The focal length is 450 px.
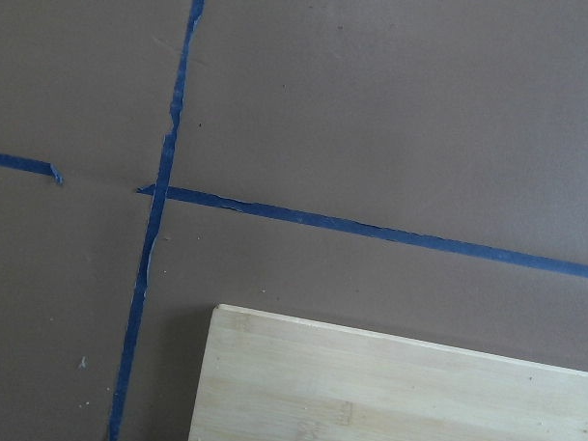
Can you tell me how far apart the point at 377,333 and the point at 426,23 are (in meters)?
0.254

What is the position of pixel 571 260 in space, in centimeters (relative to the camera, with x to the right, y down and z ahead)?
(22.7, 3.2, 36.2)

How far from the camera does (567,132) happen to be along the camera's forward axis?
36.3cm

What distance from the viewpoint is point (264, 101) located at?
0.362 meters

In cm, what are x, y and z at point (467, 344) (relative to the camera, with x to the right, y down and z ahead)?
(14.1, 10.1, 36.1)

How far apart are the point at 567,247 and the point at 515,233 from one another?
0.045m

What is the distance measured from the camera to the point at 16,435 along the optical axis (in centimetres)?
35.9

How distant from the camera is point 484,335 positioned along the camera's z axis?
14.22 inches

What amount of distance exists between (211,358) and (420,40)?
304 mm

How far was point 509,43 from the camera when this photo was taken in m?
0.363

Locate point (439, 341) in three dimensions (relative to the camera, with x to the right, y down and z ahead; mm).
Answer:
(118, 98, 361)

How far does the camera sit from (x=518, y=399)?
1.144 ft

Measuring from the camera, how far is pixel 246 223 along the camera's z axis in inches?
14.23

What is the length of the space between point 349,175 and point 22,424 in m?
0.331

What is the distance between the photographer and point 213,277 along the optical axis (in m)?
0.361

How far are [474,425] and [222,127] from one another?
1.015 feet

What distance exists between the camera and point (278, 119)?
0.362 metres

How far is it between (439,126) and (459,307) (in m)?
0.148
